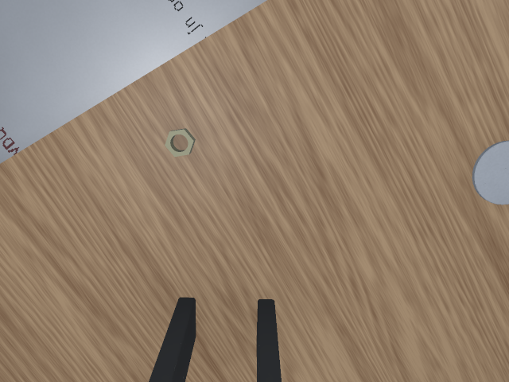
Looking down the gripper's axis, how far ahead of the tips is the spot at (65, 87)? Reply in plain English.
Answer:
The spot at (65, 87) is 0.7 cm ahead.
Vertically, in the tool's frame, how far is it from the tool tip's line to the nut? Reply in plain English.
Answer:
A correction of 7.3 cm up.
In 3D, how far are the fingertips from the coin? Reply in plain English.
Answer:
12.2 cm from the fingertips.
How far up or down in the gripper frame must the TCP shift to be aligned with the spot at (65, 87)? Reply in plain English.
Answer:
You need 9.5 cm up.
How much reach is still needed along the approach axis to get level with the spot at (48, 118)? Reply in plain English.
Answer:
Roughly 0.6 cm ahead of the tips.
